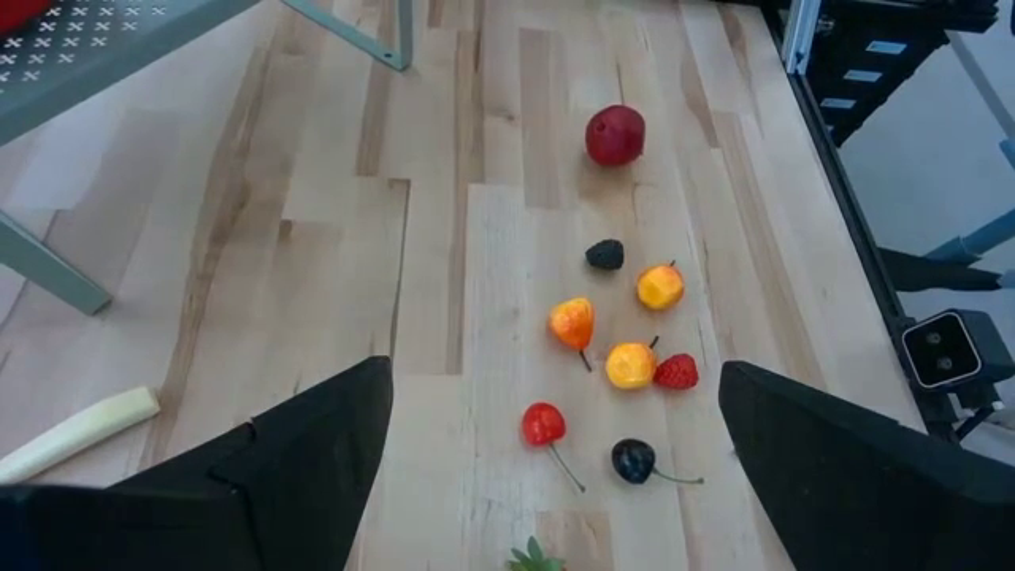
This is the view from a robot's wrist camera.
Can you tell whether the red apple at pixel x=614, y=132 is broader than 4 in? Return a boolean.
false
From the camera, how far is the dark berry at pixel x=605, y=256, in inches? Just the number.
14.3
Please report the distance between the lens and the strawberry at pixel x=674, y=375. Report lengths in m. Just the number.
0.325
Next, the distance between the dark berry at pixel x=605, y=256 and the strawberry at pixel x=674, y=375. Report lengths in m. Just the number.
0.094
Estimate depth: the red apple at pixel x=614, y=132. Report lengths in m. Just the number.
0.390
